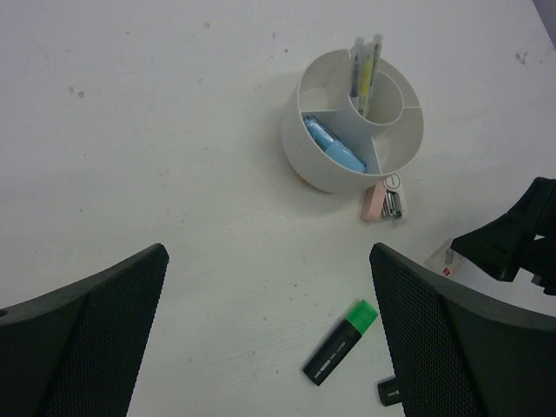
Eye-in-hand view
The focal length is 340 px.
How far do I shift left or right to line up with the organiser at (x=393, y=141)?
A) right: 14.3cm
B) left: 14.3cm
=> A)
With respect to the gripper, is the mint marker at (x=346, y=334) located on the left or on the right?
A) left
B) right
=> B)
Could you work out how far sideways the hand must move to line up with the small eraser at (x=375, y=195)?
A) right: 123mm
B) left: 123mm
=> A)
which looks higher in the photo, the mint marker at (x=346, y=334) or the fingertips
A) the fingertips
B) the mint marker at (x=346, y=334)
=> A)
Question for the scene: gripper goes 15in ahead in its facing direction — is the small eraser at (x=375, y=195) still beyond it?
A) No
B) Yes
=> A)
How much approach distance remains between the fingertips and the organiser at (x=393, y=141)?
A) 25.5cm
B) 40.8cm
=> A)
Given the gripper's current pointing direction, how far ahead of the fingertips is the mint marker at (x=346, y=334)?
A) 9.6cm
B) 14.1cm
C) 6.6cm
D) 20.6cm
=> C)
